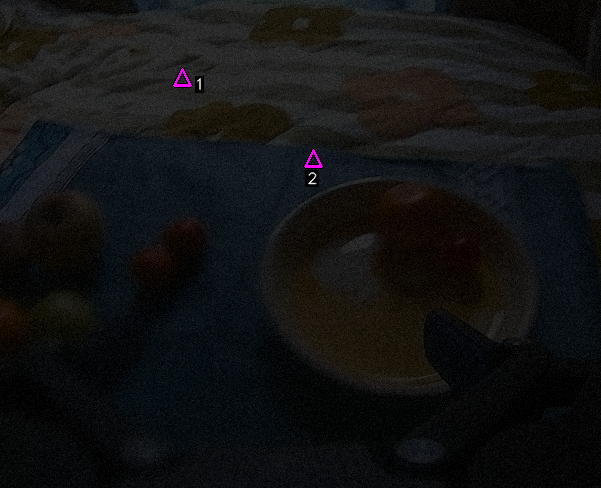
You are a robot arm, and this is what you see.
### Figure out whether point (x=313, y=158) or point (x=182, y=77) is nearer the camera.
point (x=313, y=158)

